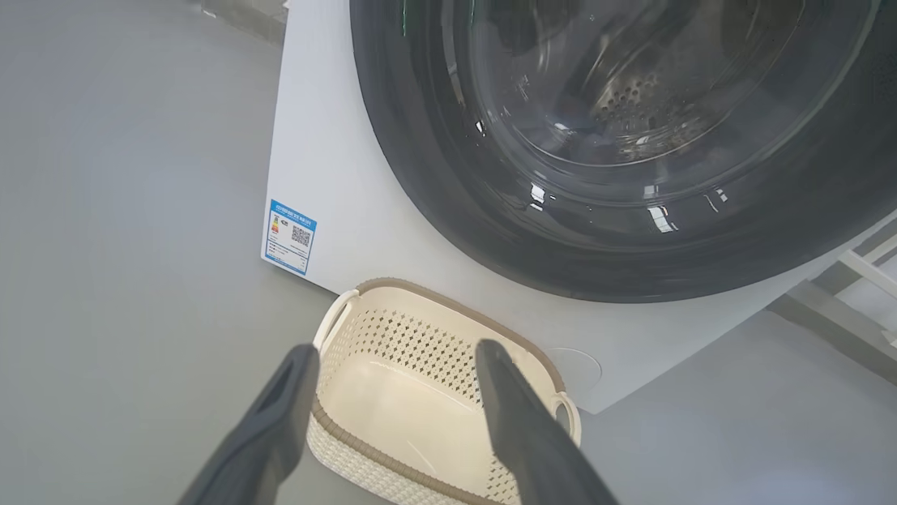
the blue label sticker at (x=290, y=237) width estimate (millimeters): 65
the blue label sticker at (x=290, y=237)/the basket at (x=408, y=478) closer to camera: basket
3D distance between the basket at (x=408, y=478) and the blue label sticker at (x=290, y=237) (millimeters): 335
